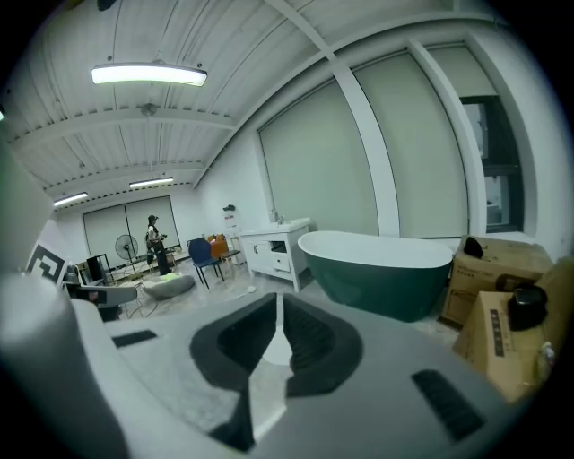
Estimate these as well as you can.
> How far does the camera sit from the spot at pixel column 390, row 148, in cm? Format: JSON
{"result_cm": 105.5}
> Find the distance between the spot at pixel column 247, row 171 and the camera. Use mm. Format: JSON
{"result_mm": 2372}
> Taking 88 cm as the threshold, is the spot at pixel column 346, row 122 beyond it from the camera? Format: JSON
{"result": true}
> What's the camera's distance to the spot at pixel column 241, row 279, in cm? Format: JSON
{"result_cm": 218.9}
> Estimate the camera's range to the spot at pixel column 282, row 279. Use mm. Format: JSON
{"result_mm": 1920}
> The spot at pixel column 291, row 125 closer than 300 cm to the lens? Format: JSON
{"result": true}
